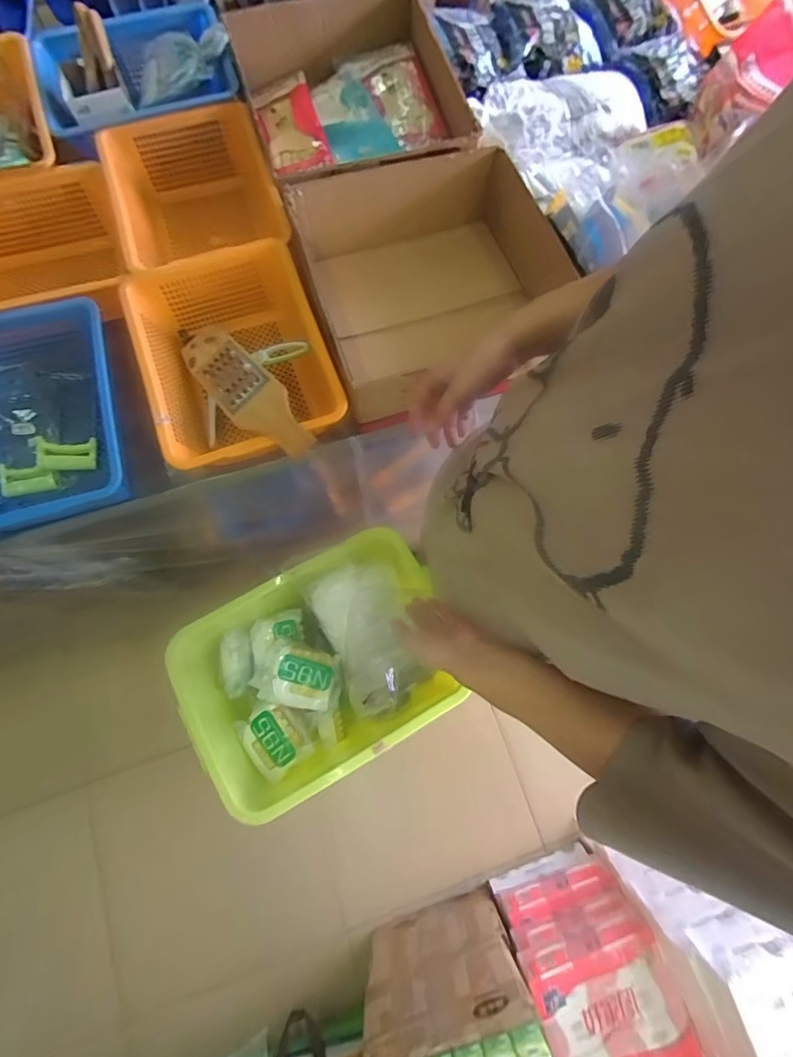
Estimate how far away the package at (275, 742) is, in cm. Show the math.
Edges: (255, 705), (302, 761)
True span ≈ 14.4 cm
Span in pixels = √((302 - 255)² + (761 - 705)²) = 73 px
Focal length ≈ 460 px
Distance from the camera = focal length · true span / span in pixels = 460 · 14.4 / 73 = 90.7 cm
